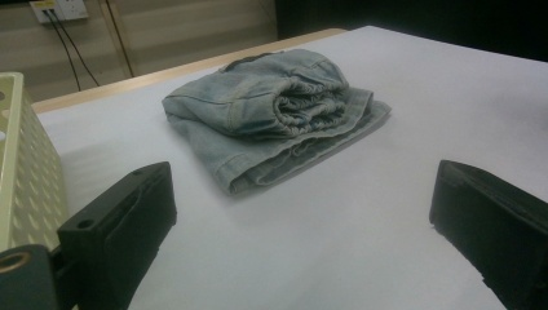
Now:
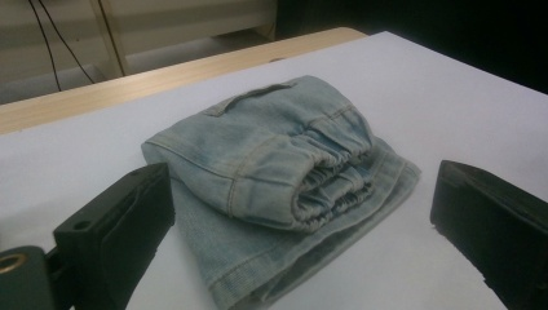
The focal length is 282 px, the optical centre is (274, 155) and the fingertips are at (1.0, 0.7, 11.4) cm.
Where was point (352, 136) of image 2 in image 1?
[327, 78]
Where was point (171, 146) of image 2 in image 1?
[185, 93]
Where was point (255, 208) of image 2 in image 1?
[247, 116]
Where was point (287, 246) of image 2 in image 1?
[274, 145]
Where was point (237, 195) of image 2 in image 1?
[234, 110]
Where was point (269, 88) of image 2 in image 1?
[261, 55]
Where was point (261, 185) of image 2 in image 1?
[251, 99]
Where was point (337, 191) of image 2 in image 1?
[314, 110]
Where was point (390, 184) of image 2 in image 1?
[360, 110]
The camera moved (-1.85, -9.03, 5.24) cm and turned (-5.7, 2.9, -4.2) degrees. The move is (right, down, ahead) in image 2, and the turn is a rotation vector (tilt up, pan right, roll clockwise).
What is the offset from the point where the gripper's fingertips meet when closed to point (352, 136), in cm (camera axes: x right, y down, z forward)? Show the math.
In image 1: (327, 78)
Lens distortion: small
Corrected for the turn = (327, 78) rotated by (5.7, -2.9, 4.2) degrees = (320, 51)
Parallax in y = 51 - 136 = -85 px
Pixels from centre = 51 - 155 = -104 px
Depth = (focal length × move down - pixels from centre × move ahead) / parallax = (282 × (-9.03) - (-104) × 5.24) / (-85) = (-2546.46 - (-544.96)) / (-85) = -2001.5 / (-85) = 23.5 cm
Right of the camera = (x - centre x) × depth / focal length = (352 - 274) × 23.5 / 282 = 6.5 cm
Down from the camera = (y - centre y) × depth / focal length = (136 - 155) × 23.5 / 282 = -1.6 cm
Offset = (right, down, depth) - fingertips = (6.5, -1.6, 23.5) - (1.0, 0.7, 11.4) = (5.5, -2.3, 12.1) cm
Would the fingertips close on that exact spot? no
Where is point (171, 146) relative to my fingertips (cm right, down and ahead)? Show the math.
In image 1: (185, 93)
Lens distortion: small
Corrected for the turn = (185, 93) rotated by (5.7, -2.9, 4.2) degrees = (172, 54)
Parallax in y = 54 - 146 = -92 px
Pixels from centre = 54 - 155 = -101 px
Depth = (focal length × move down - pixels from centre × move ahead) / parallax = (282 × (-9.03) - (-101) × 5.24) / (-92) = (-2546.46 - (-529.24)) / (-92) = -2017.22 / (-92) = 21.9 cm
Right of the camera = (x - centre x) × depth / focal length = (171 - 274) × 21.9 / 282 = -8.0 cm
Down from the camera = (y - centre y) × depth / focal length = (146 - 155) × 21.9 / 282 = -0.7 cm
Offset = (right, down, depth) - fingertips = (-8.0, -0.7, 21.9) - (1.0, 0.7, 11.4) = (-9.0, -1.4, 10.5) cm
Would the fingertips close on that exact spot? no
